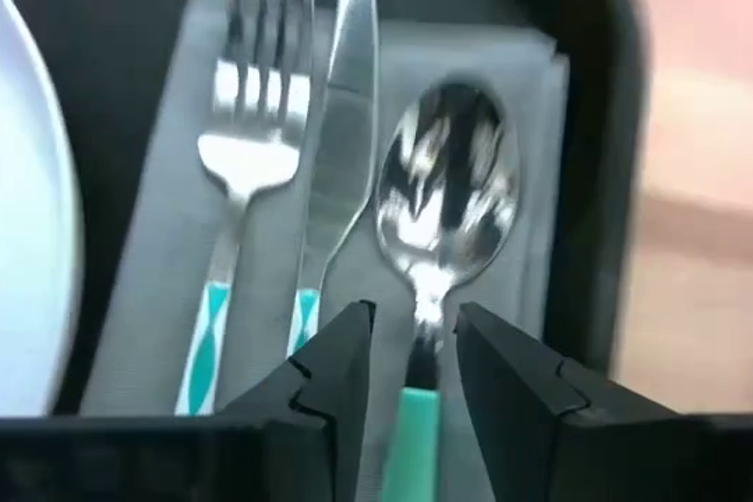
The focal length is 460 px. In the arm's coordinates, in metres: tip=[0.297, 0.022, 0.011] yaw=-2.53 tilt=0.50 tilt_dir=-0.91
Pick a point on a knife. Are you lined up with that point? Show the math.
Knife: pixel (342, 140)
Going straight down, the gripper lands at: (420, 323)
Offset right in the picture ~ -0.022 m
Offset up in the picture ~ 0.054 m
Picture right, in the arm's axes = (cos(yaw), sin(yaw)) = (cos(-2.53), sin(-2.53)) = (-0.819, -0.574)
Picture up, in the arm's axes = (-sin(yaw), cos(yaw)) = (0.574, -0.819)
Move = offset right * picture right + offset up * picture up = -0.022 * (-0.819, -0.574) + 0.054 * (0.574, -0.819) = (0.049, -0.032) m
New position = tip + move = (0.297, 0.022) + (0.049, -0.032) = (0.346, -0.010) m
Length of the move = sqrt(0.049**2 + (-0.032)**2) = 0.059 m
Lined up (within 0.02 m)? 0.059 >= 0.02, so no
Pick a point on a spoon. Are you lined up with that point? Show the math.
Spoon: pixel (445, 188)
Going straight down, the gripper lands at: (420, 323)
Offset right in the picture ~ 0.007 m
Offset up in the picture ~ 0.038 m
Picture right, in the arm's axes = (cos(yaw), sin(yaw)) = (cos(-2.53), sin(-2.53)) = (-0.819, -0.574)
Picture up, in the arm's axes = (-sin(yaw), cos(yaw)) = (0.574, -0.819)
Move = offset right * picture right + offset up * picture up = 0.007 * (-0.819, -0.574) + 0.038 * (0.574, -0.819) = (0.016, -0.035) m
New position = tip + move = (0.297, 0.022) + (0.016, -0.035) = (0.313, -0.013) m
Length of the move = sqrt(0.016**2 + (-0.035)**2) = 0.038 m
Lined up (within 0.02 m)? 0.038 >= 0.02, so no
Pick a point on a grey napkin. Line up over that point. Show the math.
Grey napkin: pixel (161, 183)
Going straight down, the gripper lands at: (420, 323)
Offset right in the picture ~ -0.078 m
Offset up in the picture ~ 0.042 m
Picture right, in the arm's axes = (cos(yaw), sin(yaw)) = (cos(-2.53), sin(-2.53)) = (-0.819, -0.574)
Picture up, in the arm's axes = (-sin(yaw), cos(yaw)) = (0.574, -0.819)
Move = offset right * picture right + offset up * picture up = -0.078 * (-0.819, -0.574) + 0.042 * (0.574, -0.819) = (0.088, 0.010) m
New position = tip + move = (0.297, 0.022) + (0.088, 0.010) = (0.385, 0.032) m
Length of the move = sqrt(0.088**2 + 0.010**2) = 0.089 m
Lined up already (within 0.02 m)? 0.089 >= 0.02, so no
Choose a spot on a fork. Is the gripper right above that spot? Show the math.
Fork: pixel (250, 127)
Going straight down, the gripper lands at: (420, 323)
Offset right in the picture ~ -0.050 m
Offset up in the picture ~ 0.057 m
Picture right, in the arm's axes = (cos(yaw), sin(yaw)) = (cos(-2.53), sin(-2.53)) = (-0.819, -0.574)
Picture up, in the arm's axes = (-sin(yaw), cos(yaw)) = (0.574, -0.819)
Move = offset right * picture right + offset up * picture up = -0.050 * (-0.819, -0.574) + 0.057 * (0.574, -0.819) = (0.074, -0.018) m
New position = tip + move = (0.297, 0.022) + (0.074, -0.018) = (0.371, 0.004) m
Length of the move = sqrt(0.074**2 + (-0.018)**2) = 0.076 m
Lined up (within 0.02 m)? 0.076 >= 0.02, so no
